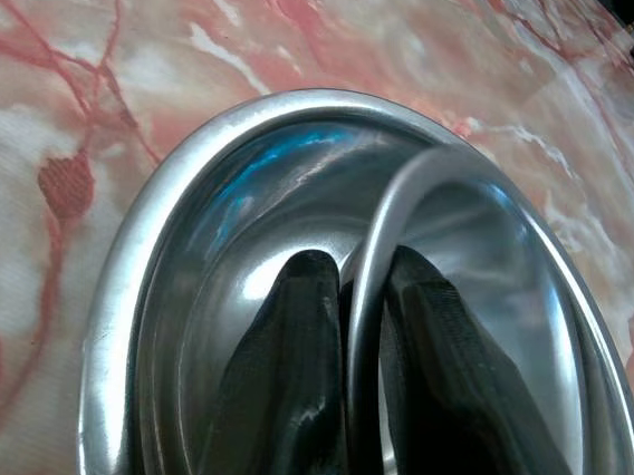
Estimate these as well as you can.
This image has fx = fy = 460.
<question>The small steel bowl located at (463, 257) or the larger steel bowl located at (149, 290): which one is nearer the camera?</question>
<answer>the larger steel bowl</answer>
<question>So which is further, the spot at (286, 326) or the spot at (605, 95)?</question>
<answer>the spot at (605, 95)</answer>
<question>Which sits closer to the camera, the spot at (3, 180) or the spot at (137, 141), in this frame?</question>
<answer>the spot at (3, 180)</answer>
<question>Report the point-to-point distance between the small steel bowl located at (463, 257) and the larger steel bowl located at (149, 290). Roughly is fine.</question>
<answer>11cm</answer>
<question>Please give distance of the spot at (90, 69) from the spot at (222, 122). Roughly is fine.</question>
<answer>6cm</answer>
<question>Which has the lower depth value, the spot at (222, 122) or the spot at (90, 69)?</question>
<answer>the spot at (222, 122)</answer>
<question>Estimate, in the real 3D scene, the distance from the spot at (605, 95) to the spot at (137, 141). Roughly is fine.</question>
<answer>52cm</answer>
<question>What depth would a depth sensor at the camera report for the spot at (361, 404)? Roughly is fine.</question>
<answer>8cm</answer>
